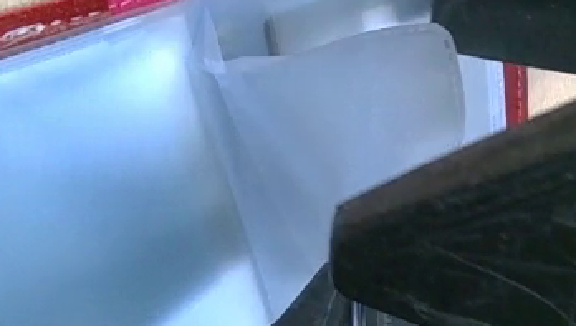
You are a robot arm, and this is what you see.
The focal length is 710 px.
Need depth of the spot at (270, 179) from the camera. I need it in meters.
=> Looks like 0.16m.
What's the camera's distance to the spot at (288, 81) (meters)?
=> It's about 0.16m away.
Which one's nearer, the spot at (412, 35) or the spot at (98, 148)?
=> Looks like the spot at (98, 148).
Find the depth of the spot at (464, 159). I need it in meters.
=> The spot at (464, 159) sits about 0.08m away.
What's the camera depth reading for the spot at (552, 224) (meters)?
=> Around 0.07m.
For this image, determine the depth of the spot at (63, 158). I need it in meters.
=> Roughly 0.14m from the viewpoint.
